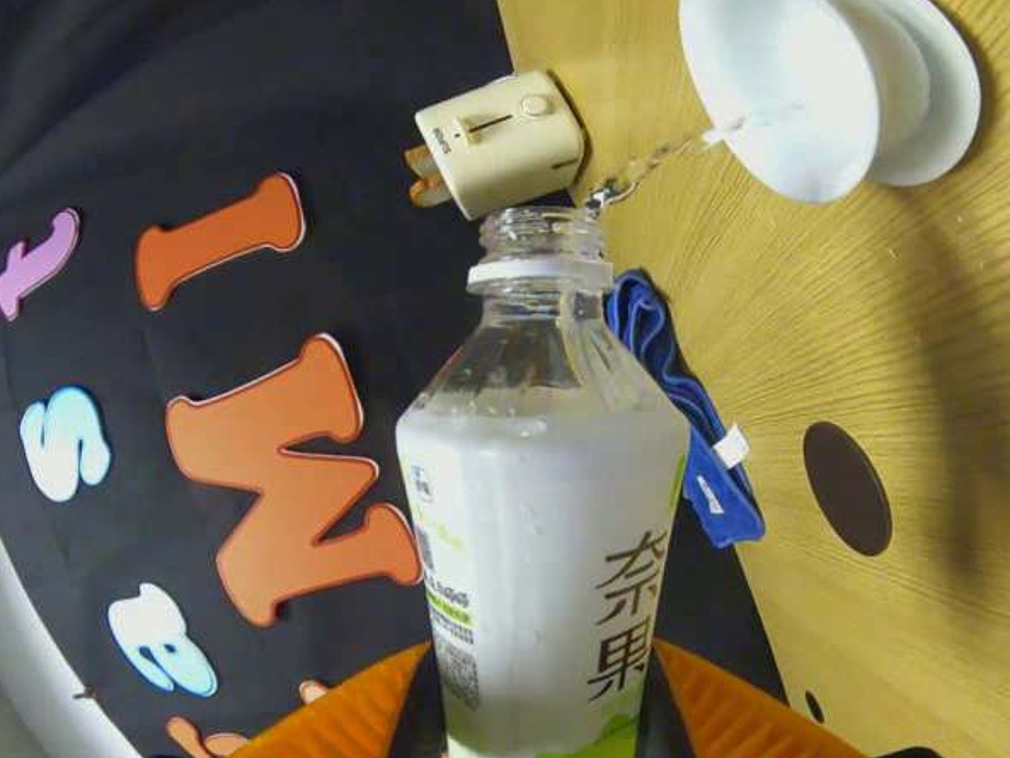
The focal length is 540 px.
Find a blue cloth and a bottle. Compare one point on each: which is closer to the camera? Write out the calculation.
Blue cloth: at (717, 491), depth ~ 56.7 cm
Bottle: at (544, 435), depth ~ 8.5 cm
Depths: 8.5 < 56.7
Closer: bottle
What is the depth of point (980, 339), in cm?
14.6
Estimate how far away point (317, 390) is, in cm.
66.7
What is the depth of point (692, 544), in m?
0.653
